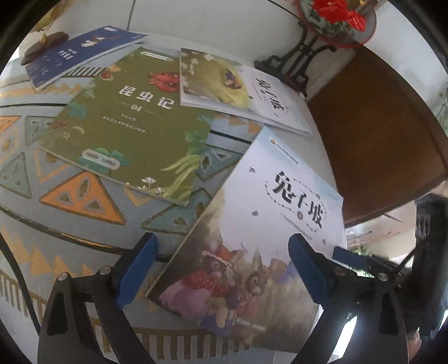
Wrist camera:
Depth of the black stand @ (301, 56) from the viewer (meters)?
About 0.281 m from the camera.

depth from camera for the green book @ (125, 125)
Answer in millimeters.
I'd say 134 mm.

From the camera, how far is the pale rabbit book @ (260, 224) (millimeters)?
The depth is 148 mm.

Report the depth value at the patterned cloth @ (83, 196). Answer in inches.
Estimated at 4.0 in.

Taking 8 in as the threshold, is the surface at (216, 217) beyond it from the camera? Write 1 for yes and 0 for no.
0

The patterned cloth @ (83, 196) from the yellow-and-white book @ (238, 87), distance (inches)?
The distance is about 9.4 in.

